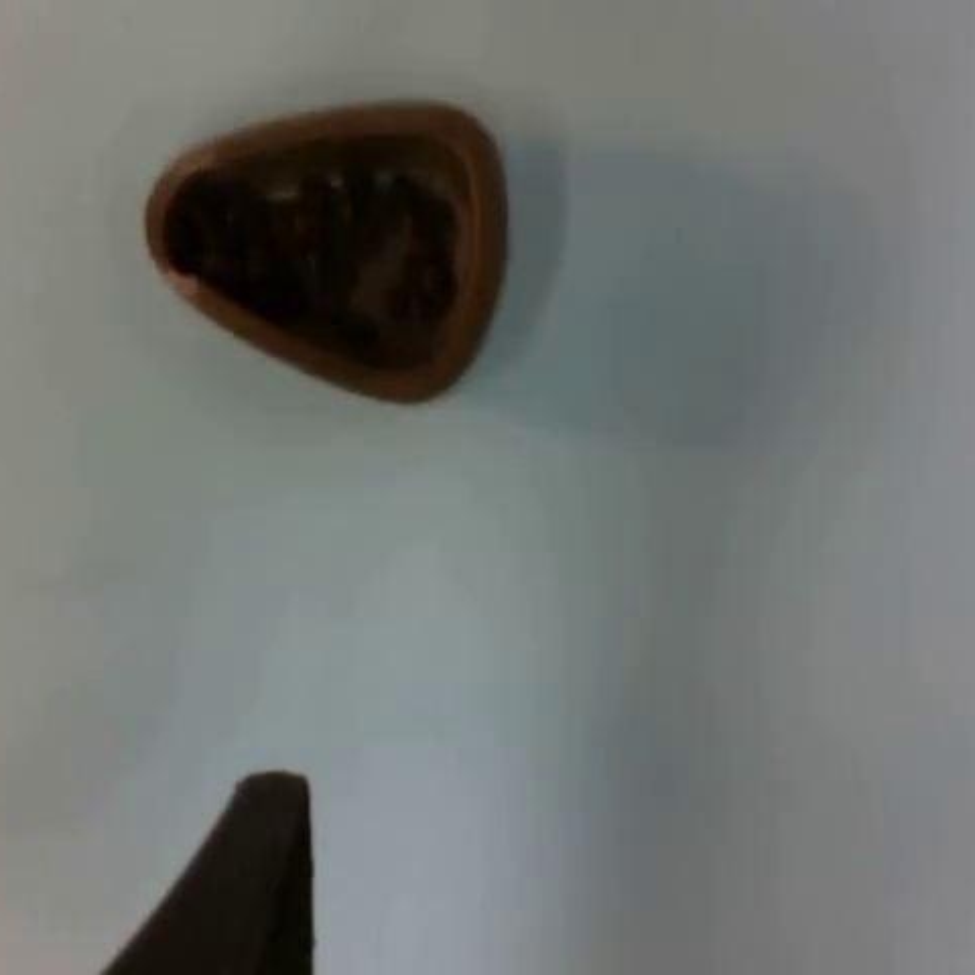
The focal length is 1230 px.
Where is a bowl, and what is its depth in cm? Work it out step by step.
Location: (338, 234)
Endpoints: (151, 251), (504, 251)
Apparent size = 504 - 151 = 353 px
Physical size ≈ 9.4 cm
Depth = focal length · physical size / apparent size = 1230 · 9.4 / 353 = 32.8 cm
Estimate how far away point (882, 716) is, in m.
0.343
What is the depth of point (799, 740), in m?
0.345
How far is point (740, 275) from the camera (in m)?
0.339
